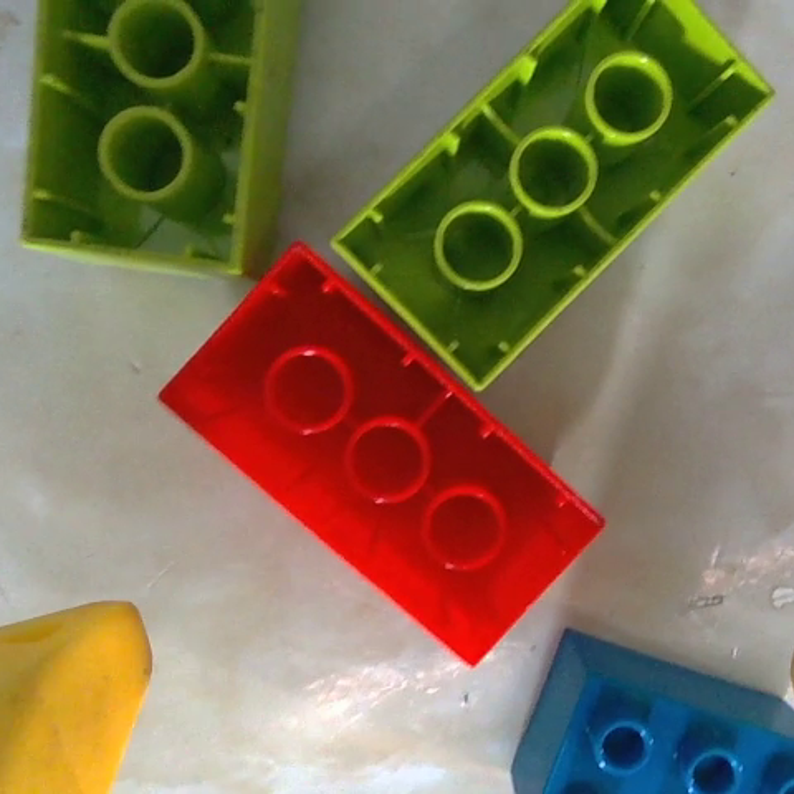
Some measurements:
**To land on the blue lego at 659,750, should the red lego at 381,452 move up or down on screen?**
down

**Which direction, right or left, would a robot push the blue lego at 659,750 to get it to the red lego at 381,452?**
left

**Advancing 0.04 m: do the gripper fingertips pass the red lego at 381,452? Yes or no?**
yes

